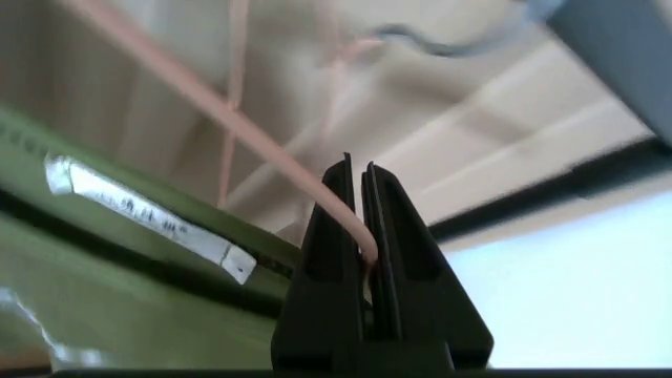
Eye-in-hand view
Depth to the spot at pixel (282, 64), please. Give it in centimeters.

roughly 48.5 centimeters

I want to know how far the spot at pixel (40, 19) is from the camera. Give it in centimeters.

roughly 38.9 centimeters

How distant is the spot at pixel (58, 99) from the spot at pixel (40, 19) (centimeters)?

roughly 14.9 centimeters

Work out how far the spot at pixel (58, 99) is from the camera's viewpoint. Give it in centimeters.

roughly 50.3 centimeters

Any idea how far the spot at pixel (84, 57) is from the spot at pixel (207, 43) (centimeters)?

roughly 16.6 centimeters

The spot at pixel (121, 91) is how far from the camera (centimeters)?

roughly 50.7 centimeters

